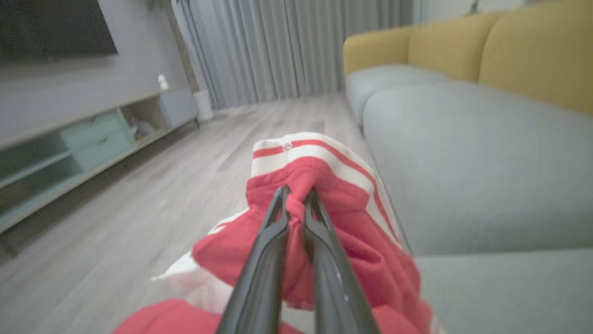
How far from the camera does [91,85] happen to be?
5.878ft

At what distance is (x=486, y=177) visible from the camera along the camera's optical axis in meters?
0.444

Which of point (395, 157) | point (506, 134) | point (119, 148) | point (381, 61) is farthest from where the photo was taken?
point (381, 61)

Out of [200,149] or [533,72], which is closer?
[533,72]

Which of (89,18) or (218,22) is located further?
(218,22)

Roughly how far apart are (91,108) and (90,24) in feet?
2.190

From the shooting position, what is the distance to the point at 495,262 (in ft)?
0.909

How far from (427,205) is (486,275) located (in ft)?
0.842

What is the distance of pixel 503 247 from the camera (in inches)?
14.62

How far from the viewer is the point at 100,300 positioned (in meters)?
0.765

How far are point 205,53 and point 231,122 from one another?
142.6 centimetres

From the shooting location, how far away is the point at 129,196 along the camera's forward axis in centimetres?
143.2

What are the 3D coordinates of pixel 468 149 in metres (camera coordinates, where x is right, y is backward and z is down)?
(0.415, -0.536, -0.068)

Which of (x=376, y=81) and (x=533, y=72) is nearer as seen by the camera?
(x=533, y=72)

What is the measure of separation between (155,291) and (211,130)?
2.026 metres

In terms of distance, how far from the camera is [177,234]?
1.020 m

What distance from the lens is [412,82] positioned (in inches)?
56.63

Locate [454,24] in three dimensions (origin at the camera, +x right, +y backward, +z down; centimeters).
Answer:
(101.1, -139.7, -98.2)

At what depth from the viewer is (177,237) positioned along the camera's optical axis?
3.288ft

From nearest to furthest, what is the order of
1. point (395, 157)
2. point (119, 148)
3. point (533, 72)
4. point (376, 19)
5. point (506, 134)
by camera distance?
point (506, 134) → point (395, 157) → point (533, 72) → point (119, 148) → point (376, 19)

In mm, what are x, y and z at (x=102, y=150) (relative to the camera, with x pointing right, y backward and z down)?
(-1360, -1538, -183)

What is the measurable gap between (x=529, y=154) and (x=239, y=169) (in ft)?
4.533

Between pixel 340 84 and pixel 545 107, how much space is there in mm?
2843
